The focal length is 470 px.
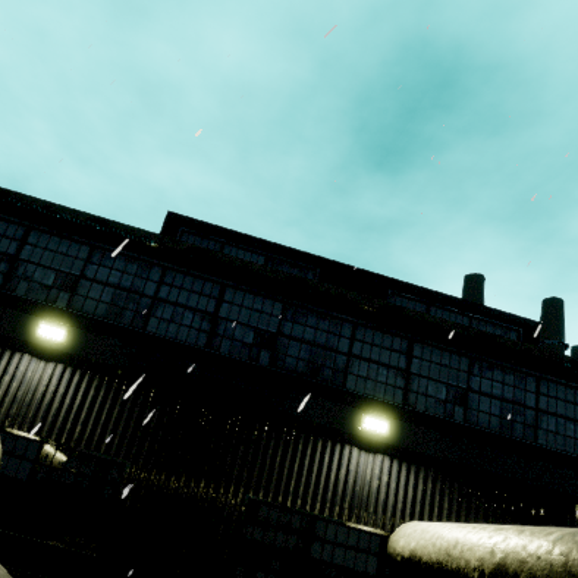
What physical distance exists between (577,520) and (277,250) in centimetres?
891

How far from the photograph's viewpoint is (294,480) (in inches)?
304

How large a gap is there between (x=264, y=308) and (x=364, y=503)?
13.1ft

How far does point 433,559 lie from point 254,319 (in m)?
4.96

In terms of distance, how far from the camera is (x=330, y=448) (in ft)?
26.7

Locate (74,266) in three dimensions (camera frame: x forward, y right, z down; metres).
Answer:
(8.62, -4.10, -0.40)

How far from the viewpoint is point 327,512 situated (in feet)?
25.0

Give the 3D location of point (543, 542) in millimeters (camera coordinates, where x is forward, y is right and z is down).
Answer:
(4890, 2616, 2654)

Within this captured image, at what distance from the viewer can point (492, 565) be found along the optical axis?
17.3 feet

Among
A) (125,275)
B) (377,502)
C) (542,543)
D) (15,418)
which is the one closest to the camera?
(542,543)

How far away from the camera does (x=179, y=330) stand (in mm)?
8566

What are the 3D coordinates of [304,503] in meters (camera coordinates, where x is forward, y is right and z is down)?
(7.59, 0.25, 3.66)

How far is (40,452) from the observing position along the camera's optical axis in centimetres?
703

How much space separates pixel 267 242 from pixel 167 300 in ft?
16.5

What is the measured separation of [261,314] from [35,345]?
4.15 m

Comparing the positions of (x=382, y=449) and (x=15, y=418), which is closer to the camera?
(x=15, y=418)

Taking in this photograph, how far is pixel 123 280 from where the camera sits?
8737mm

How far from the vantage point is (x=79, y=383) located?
755 cm

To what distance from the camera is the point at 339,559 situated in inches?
294

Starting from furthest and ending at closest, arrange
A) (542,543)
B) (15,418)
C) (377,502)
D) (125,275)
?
(125,275), (377,502), (15,418), (542,543)

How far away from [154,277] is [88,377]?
7.60 ft
